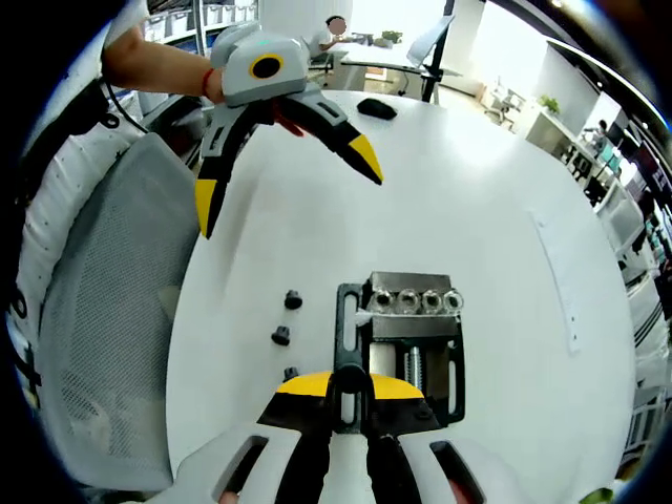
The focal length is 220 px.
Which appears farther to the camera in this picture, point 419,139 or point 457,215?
point 419,139

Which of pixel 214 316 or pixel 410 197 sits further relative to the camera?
pixel 410 197

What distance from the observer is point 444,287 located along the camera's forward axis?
0.640ft

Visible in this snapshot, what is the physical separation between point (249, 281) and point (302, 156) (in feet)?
0.755

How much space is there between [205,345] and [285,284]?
0.379 ft

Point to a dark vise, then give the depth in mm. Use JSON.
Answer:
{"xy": [404, 362], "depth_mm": 176}

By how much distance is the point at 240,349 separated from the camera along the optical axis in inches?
7.85

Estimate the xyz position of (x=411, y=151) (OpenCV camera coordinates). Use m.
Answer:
(0.123, -0.220, 0.367)

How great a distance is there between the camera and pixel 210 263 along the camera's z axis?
0.785ft

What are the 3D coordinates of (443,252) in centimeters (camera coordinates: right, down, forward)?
(12.6, -2.0, 26.8)

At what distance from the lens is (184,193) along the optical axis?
24.7 cm

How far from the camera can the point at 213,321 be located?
0.209 m

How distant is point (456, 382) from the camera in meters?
0.191

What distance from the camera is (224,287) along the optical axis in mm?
227

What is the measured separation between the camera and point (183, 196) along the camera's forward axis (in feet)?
0.808

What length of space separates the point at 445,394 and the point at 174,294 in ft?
1.103

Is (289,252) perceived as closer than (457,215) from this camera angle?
Yes

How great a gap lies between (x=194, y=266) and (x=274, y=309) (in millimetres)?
126
